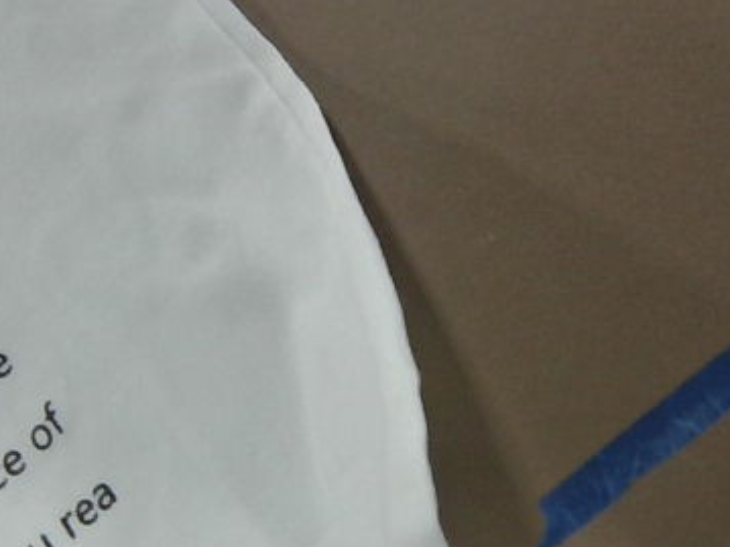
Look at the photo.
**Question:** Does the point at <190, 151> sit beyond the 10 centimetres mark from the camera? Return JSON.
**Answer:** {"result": true}

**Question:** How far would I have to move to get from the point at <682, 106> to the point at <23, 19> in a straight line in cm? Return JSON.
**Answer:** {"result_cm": 16.2}

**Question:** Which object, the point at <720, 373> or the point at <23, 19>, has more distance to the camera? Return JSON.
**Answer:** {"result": "point at <23, 19>"}

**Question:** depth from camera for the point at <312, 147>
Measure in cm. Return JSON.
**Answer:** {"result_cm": 21.7}

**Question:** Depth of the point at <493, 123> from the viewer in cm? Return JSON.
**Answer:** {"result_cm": 21.2}

